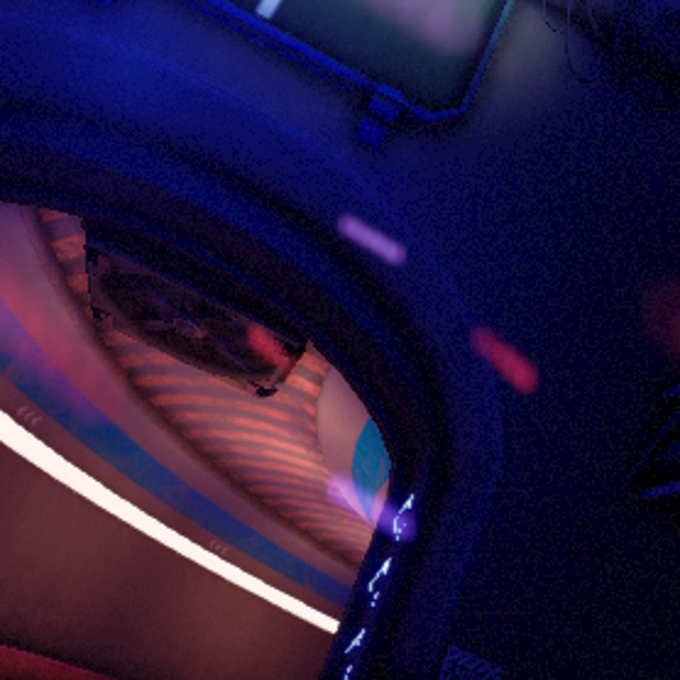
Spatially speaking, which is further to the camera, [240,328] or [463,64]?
[240,328]

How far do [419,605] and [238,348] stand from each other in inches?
435

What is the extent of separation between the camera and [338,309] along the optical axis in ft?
51.8

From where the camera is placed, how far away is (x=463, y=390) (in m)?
14.2

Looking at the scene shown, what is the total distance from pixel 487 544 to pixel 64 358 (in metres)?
18.7

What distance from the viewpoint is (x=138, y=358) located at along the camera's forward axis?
90.8 feet

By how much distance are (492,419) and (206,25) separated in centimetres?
840

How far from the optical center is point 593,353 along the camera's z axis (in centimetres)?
1369

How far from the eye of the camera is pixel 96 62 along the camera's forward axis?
13.8m

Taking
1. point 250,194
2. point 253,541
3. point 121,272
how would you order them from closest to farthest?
point 250,194, point 121,272, point 253,541

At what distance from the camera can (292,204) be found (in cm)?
1548

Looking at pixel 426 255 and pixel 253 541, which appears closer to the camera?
pixel 426 255

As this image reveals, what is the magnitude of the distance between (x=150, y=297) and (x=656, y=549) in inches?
541

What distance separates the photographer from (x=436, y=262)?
44.3ft

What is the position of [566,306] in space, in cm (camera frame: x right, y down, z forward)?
(407, -57, 1386)

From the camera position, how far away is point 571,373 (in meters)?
13.4

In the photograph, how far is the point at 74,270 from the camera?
22124mm

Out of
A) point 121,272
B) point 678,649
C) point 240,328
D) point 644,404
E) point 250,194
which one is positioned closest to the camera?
point 678,649

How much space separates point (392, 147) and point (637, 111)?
18.4 ft

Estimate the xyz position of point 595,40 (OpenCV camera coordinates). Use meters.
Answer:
(5.34, -6.20, 16.18)

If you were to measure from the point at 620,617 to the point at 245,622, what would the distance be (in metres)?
35.4

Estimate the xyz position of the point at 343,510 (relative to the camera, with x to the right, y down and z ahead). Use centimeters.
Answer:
(24, 819, 3733)

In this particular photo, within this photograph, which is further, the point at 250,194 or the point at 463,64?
the point at 250,194
